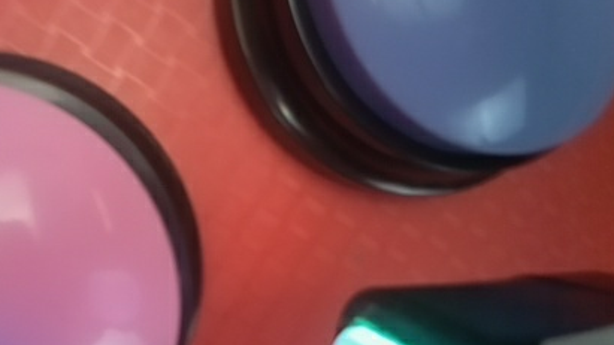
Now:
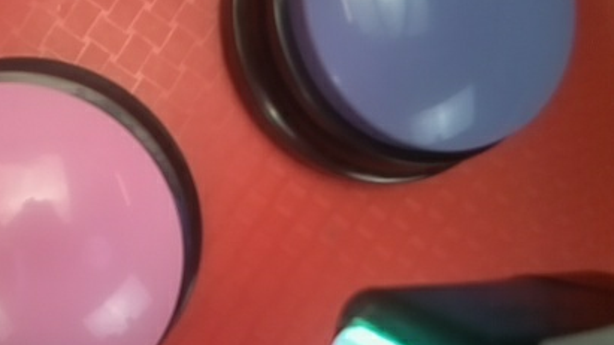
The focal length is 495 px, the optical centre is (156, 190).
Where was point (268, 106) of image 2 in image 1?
[279, 104]
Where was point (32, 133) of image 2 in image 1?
out of view
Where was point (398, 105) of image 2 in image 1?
[443, 96]
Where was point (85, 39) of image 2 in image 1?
[52, 29]
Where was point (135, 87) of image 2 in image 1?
[114, 85]
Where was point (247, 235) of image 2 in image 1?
[255, 261]
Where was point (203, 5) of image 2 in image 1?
out of view
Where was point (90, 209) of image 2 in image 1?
[58, 241]
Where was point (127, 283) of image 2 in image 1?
[110, 335]
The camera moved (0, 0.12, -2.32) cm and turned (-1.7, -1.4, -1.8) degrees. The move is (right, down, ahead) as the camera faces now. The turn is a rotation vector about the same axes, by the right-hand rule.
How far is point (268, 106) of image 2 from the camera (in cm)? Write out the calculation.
In image 1: (279, 104)
Lens distortion: small
With the camera's turn undone = (279, 104) rotated by (1.7, 1.4, 1.8) degrees = (296, 92)
Disparity in x = 296 - 268 = 28 px
Pixels from centre = 296 - 156 = 140 px
Depth = (focal length * move right - pixels from centre * move ahead) / disparity = (495 * 0 - 140 * (-2.32)) / 28 = (0 - (-324.8)) / 28 = 324.8 / 28 = 11.6 cm
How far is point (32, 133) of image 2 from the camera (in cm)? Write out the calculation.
In image 1: out of view, so can't triangulate
Depth by eye: about 9.7 cm
